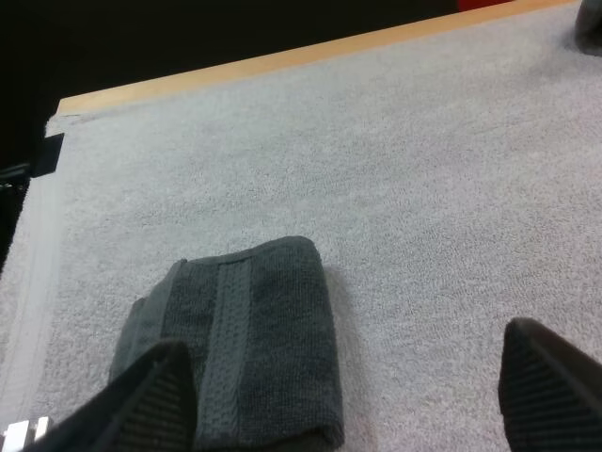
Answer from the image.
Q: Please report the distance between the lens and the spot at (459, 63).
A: 22.2 inches or so.
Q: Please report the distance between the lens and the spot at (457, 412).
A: 12.1 inches or so.
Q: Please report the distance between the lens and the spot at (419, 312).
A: 14.2 inches or so.
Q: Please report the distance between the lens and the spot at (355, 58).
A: 24.5 inches or so.
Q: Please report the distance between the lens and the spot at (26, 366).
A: 15.6 inches or so.
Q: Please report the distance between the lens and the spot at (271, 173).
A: 19.8 inches or so.
